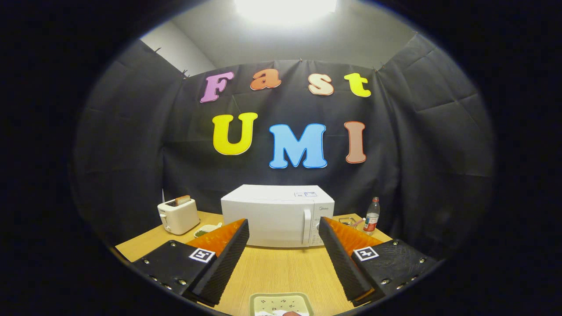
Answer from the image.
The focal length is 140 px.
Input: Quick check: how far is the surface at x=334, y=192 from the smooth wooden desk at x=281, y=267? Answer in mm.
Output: 604 millimeters
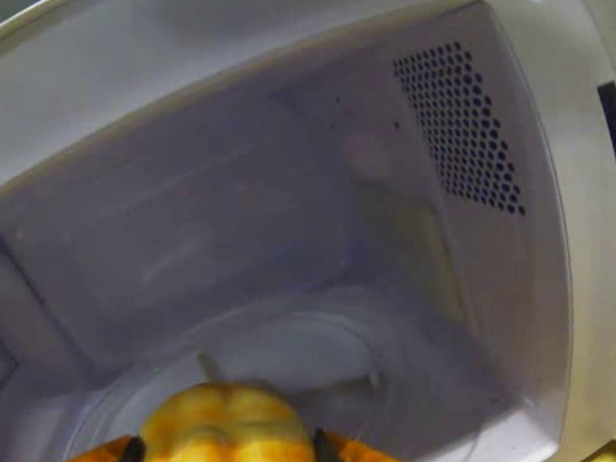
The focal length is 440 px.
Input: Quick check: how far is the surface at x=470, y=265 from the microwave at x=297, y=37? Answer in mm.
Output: 134 millimeters
